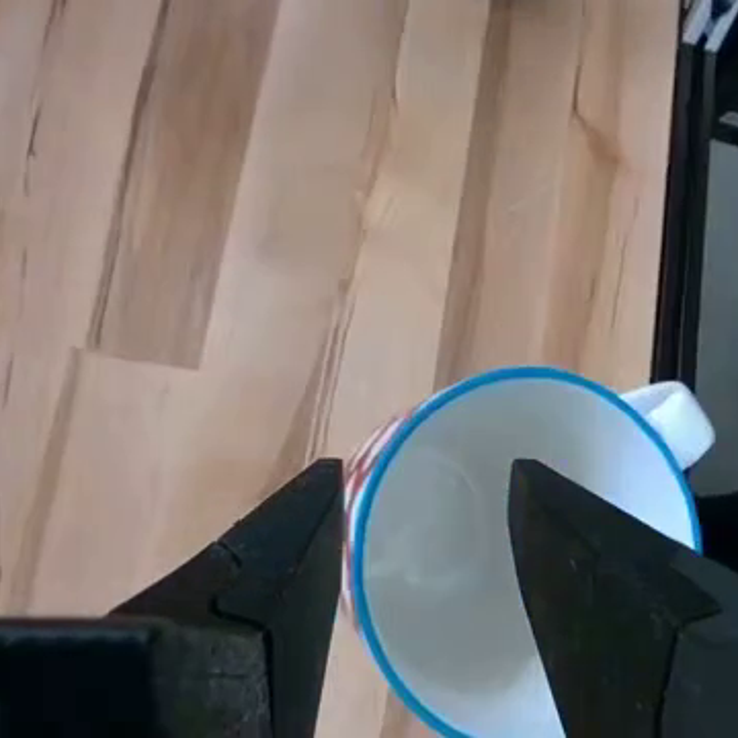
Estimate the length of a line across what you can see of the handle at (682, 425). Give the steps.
True size: about 2.2 cm
Edge pixels: (648, 386), (704, 451)
Size in pixels = sqrt((704 - 648)^2 + (451 - 386)^2) = 86 px
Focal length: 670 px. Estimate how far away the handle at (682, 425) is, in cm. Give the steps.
Distance from the camera = focal length * true size / size in pixels = 670 * 2.2 / 86 = 17.1 cm
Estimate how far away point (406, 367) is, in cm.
25.9
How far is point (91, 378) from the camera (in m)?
0.23
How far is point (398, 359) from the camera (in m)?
0.26
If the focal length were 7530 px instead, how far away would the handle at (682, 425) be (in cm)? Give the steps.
Distance from the camera = focal length * true size / size in pixels = 7530 * 2.2 / 86 = 192.6 cm
